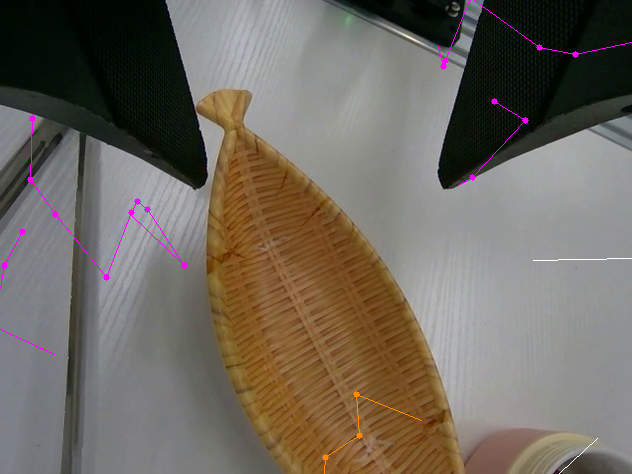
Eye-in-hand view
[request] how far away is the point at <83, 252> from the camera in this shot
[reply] Depth: 211 mm.
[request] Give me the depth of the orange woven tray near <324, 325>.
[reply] The camera is 230 mm from the orange woven tray near <324, 325>.
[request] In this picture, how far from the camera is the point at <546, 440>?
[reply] Approximately 209 mm.
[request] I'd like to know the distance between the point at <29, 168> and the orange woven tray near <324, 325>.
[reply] They're about 191 mm apart.
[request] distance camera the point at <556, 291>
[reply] Roughly 301 mm.
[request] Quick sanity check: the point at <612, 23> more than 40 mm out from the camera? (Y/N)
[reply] Y.
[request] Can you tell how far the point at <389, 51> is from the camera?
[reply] Close to 334 mm.
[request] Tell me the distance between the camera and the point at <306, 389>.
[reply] About 215 mm.
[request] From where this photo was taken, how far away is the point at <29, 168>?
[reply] Estimated at 216 mm.
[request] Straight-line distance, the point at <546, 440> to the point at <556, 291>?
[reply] About 131 mm.
